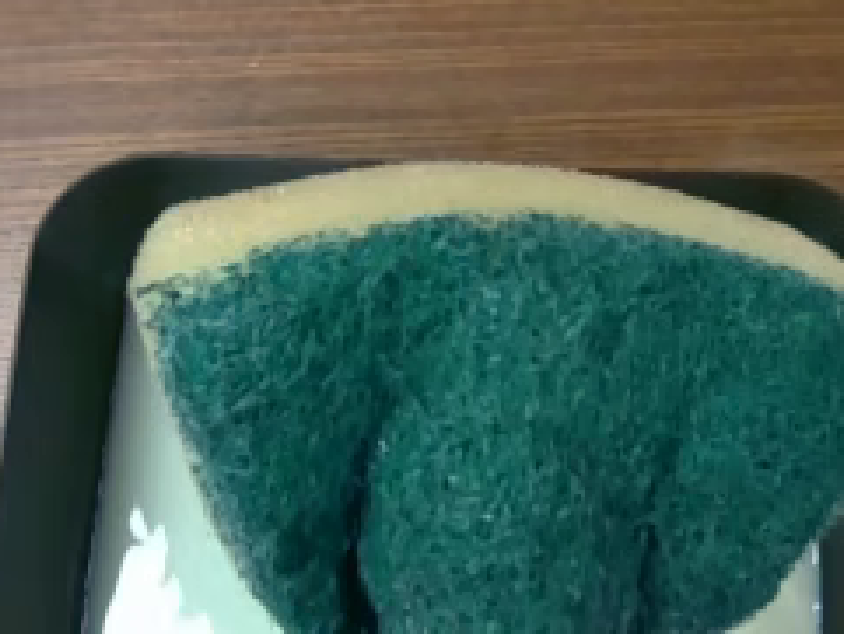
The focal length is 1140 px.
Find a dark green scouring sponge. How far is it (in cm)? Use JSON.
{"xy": [527, 376], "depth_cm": 7.6}
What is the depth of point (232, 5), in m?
0.310
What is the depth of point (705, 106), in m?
0.299
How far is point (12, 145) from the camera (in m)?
0.301
